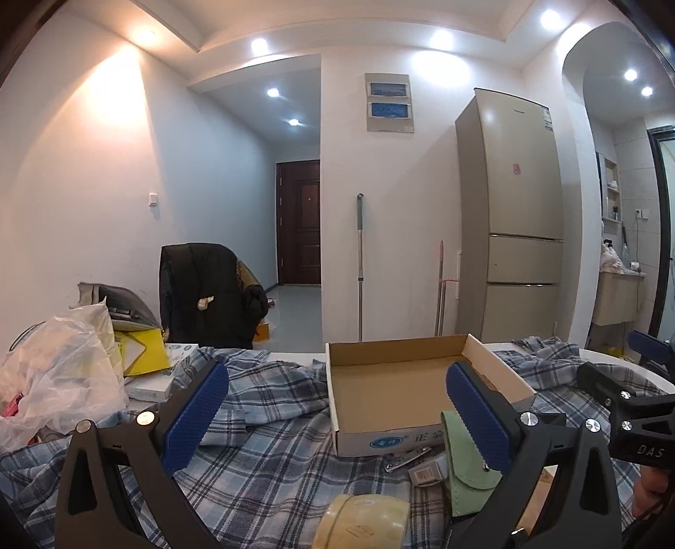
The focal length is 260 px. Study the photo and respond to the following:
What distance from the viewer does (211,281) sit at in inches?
52.04

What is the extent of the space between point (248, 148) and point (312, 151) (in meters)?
1.27

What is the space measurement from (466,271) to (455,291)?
0.654 ft

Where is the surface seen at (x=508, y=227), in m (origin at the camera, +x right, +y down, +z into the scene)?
(0.862, -0.246, 1.107)

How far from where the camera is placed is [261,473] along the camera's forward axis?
18.3 centimetres

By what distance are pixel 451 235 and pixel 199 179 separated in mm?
2255

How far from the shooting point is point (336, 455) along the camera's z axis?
0.21m

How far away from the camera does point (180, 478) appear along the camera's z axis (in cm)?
15.5

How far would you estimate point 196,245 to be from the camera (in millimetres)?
1333

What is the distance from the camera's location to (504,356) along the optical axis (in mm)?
383

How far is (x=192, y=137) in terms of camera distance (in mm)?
1936

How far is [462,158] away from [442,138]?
215 millimetres

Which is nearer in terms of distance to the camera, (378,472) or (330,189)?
(378,472)

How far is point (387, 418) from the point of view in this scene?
26.7 centimetres

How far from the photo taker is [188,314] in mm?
1293

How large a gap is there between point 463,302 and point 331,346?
55.87 inches

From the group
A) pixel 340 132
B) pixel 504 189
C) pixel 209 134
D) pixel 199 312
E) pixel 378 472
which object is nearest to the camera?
pixel 378 472

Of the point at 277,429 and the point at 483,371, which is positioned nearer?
the point at 277,429

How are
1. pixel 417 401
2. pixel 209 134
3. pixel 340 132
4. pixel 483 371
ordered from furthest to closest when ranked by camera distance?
pixel 209 134 > pixel 340 132 > pixel 483 371 > pixel 417 401

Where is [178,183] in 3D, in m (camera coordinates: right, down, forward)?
(-1.361, -0.793, 1.865)

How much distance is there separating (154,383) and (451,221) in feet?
5.69

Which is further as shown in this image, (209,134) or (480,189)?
(209,134)

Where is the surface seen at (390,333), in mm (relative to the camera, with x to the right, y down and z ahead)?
(364, 403, 1749)
